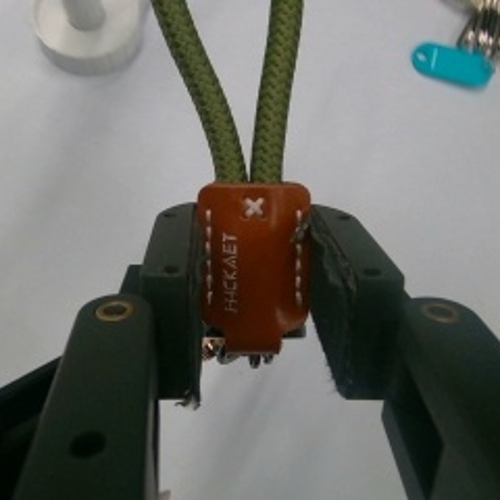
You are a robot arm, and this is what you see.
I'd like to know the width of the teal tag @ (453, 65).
The teal tag @ (453, 65): about 2.1 centimetres.

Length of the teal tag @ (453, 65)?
It measures roughly 4.7 centimetres.

